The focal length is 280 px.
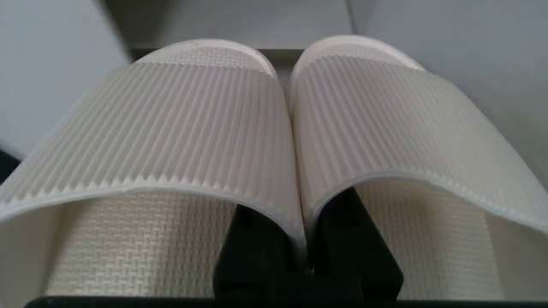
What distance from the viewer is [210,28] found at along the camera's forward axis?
1.244 ft

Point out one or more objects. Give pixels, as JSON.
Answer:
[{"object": "white slippers", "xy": [283, 146]}]
